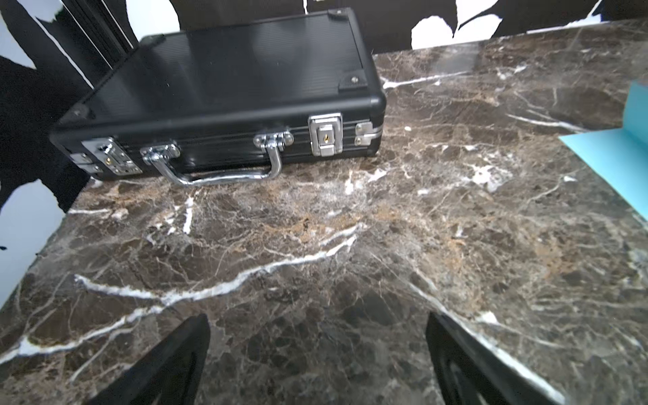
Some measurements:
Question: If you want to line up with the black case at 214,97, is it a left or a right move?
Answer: left

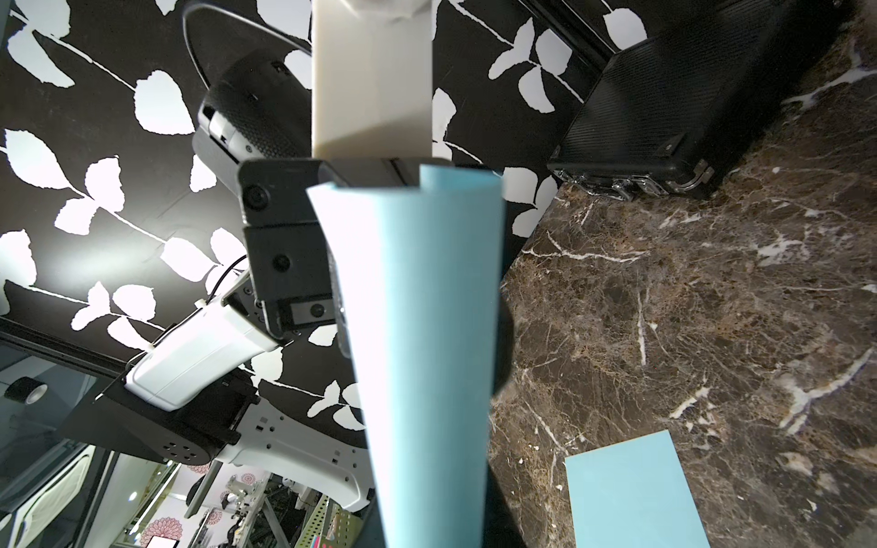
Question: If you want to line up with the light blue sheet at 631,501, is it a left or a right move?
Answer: right

